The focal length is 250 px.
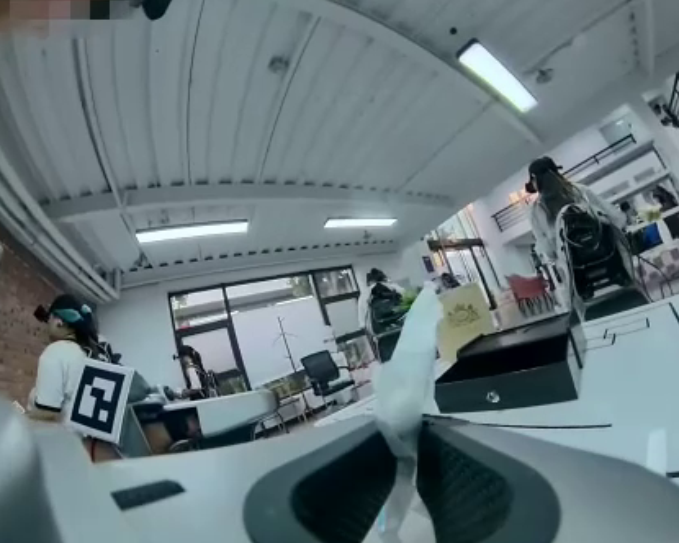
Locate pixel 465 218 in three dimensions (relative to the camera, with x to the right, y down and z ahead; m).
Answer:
(2.983, -1.347, 5.378)

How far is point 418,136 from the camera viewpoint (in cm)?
265.1

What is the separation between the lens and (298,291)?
497.9cm

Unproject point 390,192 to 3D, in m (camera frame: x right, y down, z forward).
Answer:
(0.755, -1.251, 3.723)

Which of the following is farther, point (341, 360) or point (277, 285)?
point (277, 285)

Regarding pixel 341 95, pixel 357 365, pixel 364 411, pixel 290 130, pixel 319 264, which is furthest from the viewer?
pixel 319 264

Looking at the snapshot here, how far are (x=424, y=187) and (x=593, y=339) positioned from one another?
12.760 feet

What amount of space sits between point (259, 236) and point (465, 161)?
343.1cm

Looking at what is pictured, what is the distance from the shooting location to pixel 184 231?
2.626m

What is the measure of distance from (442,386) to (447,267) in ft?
17.165

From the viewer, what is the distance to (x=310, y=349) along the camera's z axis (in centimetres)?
459.7

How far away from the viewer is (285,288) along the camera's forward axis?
490.7cm

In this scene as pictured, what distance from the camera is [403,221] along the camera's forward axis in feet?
15.109

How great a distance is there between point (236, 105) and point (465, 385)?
2.412 m

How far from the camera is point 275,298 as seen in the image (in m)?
4.779

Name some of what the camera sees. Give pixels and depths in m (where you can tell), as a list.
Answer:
- dark block [511, 363]: 0.372 m
- wad [408, 367]

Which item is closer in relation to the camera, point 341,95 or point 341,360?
point 341,95

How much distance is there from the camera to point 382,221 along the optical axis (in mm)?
3790
